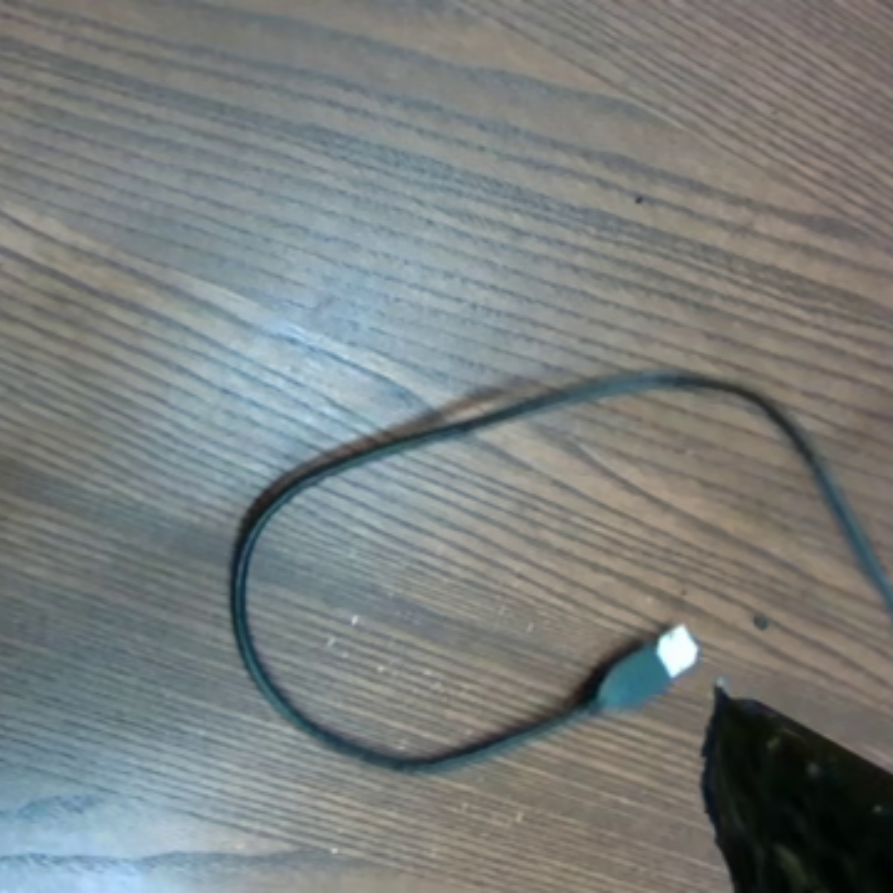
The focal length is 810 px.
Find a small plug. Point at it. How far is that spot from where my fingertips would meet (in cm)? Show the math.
Where the fingertips would meet: pixel (319, 733), depth: about 9.5 cm
Small plug: pixel (641, 673), depth: about 29.8 cm
Forward = object depth - fingertip depth = 29.8 - 9.5 = 20.3 cm
Right of the fingertips: about 11.7 cm
Down from the fingertips: about 5.0 cm
Straight-line distance = sqrt(forward^2 + right^2 + down^2) = sqrt(20.3^2 + 11.7^2 + 5.0^2) = 24.0 cm
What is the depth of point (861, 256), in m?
0.312
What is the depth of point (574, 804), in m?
0.296
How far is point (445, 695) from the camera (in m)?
0.282
